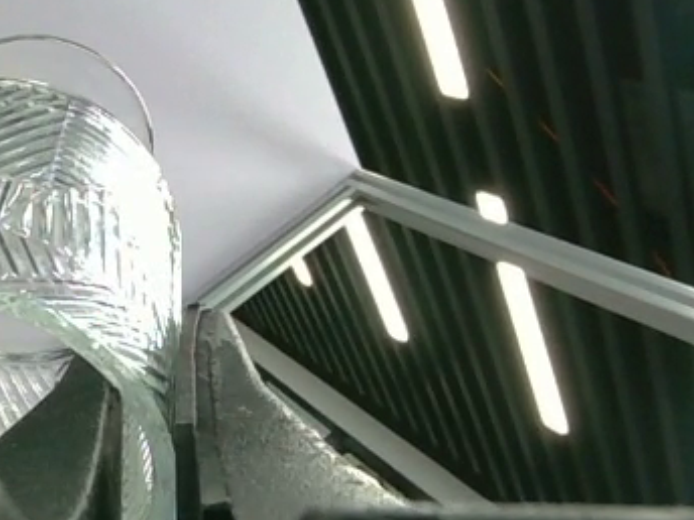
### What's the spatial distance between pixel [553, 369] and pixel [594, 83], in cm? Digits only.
130.7

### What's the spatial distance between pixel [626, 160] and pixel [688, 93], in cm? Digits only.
31.2

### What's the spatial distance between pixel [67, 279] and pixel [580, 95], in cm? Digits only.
241.9

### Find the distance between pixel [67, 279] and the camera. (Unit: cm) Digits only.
11.3

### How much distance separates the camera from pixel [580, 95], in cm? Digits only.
241.0

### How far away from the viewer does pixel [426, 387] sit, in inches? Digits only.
152.4

